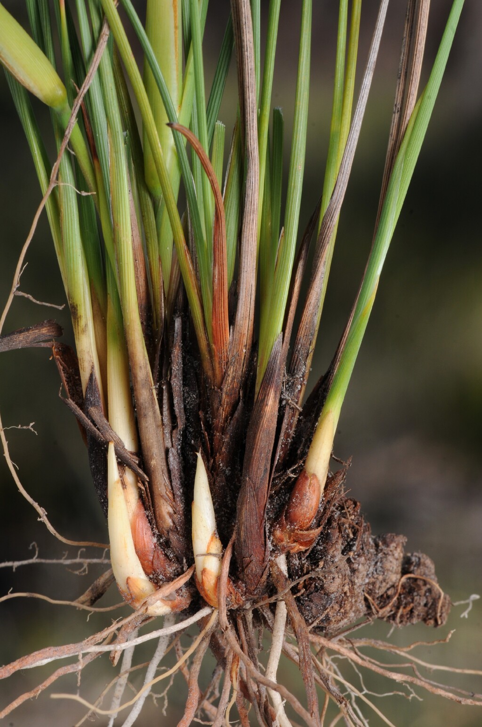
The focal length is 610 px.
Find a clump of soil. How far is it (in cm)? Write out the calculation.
Position in the image: (364, 575)
Edge pixels: (291, 555), (449, 606)
Apparent span = sqrt((449 - 291)^2 + (606 - 555)^2) = 166 px
Real span: about 2.8 cm
Distance = focal length * real span / apparent span = 610 * 2.8 / 166 = 10.3 cm
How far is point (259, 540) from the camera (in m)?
0.090
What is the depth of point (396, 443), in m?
0.141
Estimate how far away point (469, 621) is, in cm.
14.1
